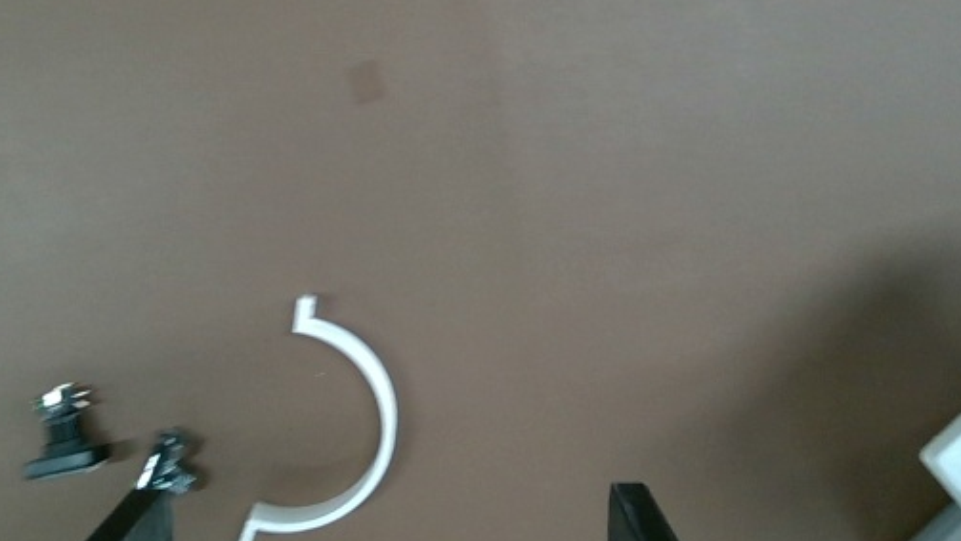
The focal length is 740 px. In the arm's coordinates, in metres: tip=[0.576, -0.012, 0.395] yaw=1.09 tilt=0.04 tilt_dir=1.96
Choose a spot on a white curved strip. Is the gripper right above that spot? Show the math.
White curved strip: at (268, 519)
Where the gripper would land: (417, 272)
Offset right in the picture ≈ -0.116 m
Offset up in the picture ≈ -0.181 m
Picture right, in the arm's axes = (cos(yaw), sin(yaw)) = (cos(1.09), sin(1.09)) = (0.462, 0.887)
Picture up, in the arm's axes = (-sin(yaw), cos(yaw)) = (-0.887, 0.462)
Move = offset right · picture right + offset up · picture up = -0.116 · (0.462, 0.887) + (-0.181) · (-0.887, 0.462) = (0.107, -0.187) m
Goal = tip + move = (0.576, -0.012) + (0.107, -0.187) = (0.683, -0.199) m
Length of the move = √(0.107² + (-0.187)²) = 0.215 m
Lined up (within 0.02 m)? 0.215 ≥ 0.02, so no
